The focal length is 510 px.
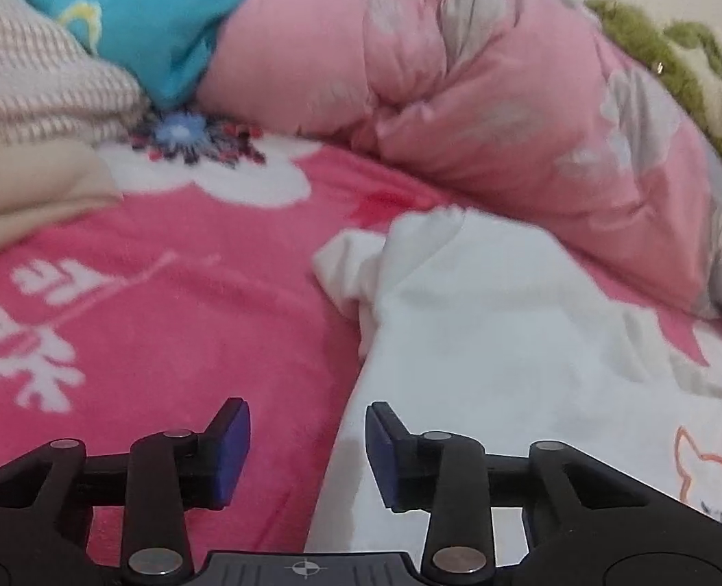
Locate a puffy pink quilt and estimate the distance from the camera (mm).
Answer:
[477,74], 398 mm

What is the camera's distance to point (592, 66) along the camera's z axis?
40.2 cm

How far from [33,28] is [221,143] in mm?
177

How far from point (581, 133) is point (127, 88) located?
1.212 ft

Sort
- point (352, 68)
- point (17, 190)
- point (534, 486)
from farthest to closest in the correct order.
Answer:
point (352, 68), point (17, 190), point (534, 486)

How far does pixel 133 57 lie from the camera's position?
334 mm

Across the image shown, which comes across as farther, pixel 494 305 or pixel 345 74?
pixel 345 74

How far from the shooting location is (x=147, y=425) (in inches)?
6.63

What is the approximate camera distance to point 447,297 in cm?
23.6

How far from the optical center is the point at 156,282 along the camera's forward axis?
22.9 cm

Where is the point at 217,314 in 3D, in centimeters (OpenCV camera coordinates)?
(-6.6, 1.0, 22.9)

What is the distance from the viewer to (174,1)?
1.088 ft

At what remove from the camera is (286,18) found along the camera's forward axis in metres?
0.353

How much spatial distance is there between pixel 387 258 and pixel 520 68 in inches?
10.21

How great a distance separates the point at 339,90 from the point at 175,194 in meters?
0.166

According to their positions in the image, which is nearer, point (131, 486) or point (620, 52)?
point (131, 486)

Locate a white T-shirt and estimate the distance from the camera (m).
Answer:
(532, 342), 0.255 m

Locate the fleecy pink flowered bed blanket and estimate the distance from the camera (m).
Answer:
(141, 279), 0.226 m

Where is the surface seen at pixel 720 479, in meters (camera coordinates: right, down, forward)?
(0.238, 0.119, 0.257)

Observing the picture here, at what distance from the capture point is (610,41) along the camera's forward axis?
0.467 metres
